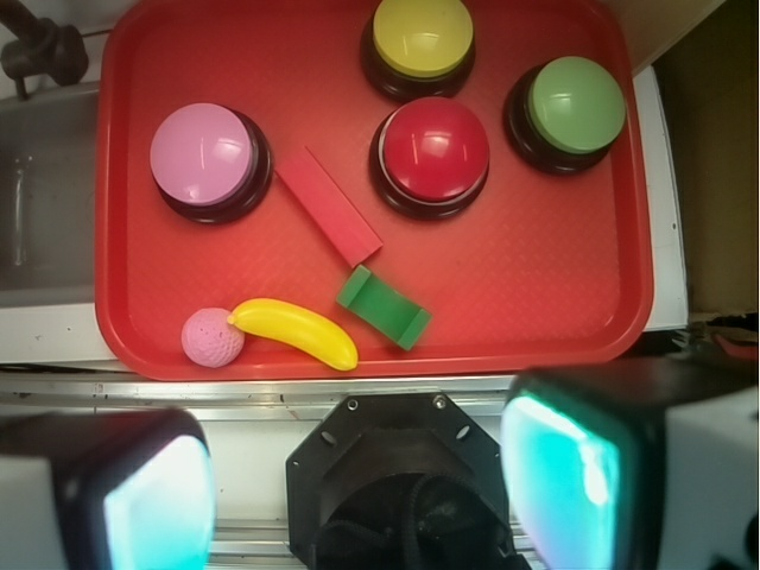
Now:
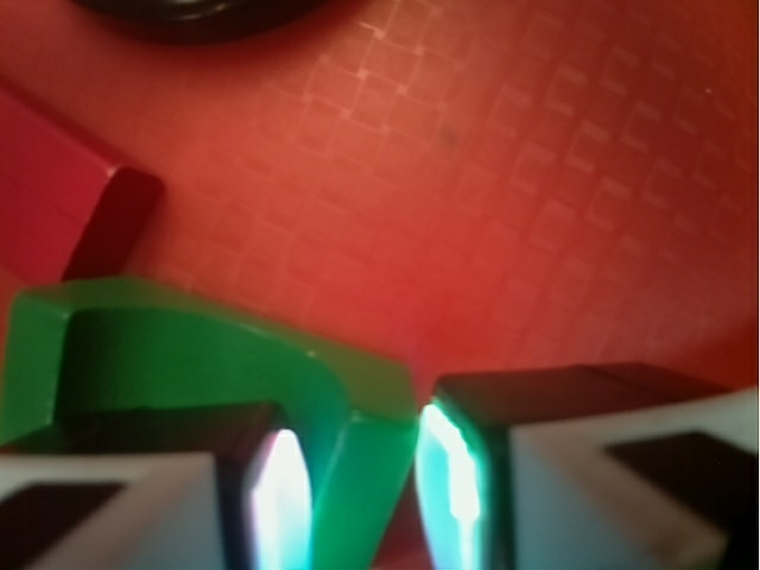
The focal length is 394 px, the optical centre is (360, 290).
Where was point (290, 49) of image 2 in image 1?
[427, 226]
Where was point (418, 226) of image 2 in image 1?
[443, 282]
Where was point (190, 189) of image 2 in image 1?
[388, 251]
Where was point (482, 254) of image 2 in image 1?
[456, 294]
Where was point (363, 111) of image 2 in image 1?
[439, 249]
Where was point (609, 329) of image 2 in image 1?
[482, 324]
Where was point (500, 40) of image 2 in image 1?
[478, 244]
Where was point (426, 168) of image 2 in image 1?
[450, 268]
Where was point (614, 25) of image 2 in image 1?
[509, 249]
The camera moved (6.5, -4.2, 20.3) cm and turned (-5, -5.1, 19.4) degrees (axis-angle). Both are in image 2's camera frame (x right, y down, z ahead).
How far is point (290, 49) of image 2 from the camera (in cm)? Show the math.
In image 1: (427, 226)
Lens distortion: too large to triangulate
Depth by eye ≈ 7.4 cm
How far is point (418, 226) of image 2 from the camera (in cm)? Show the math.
In image 1: (443, 282)
Lens distortion: small
With the camera's turn undone = (443, 282) rotated by (5, 5.1, -19.4) degrees = (467, 213)
Shift in x = 467 - 418 = 49 px
Pixels from centre = 467 - 360 = 107 px
Depth = (focal length × move right - pixels from centre × move ahead) / shift = (394 × 6.5 - 107 × 20.3) / 49 = (2561 - 2172.1) / 49 = 388.9 / 49 = 7.9 cm
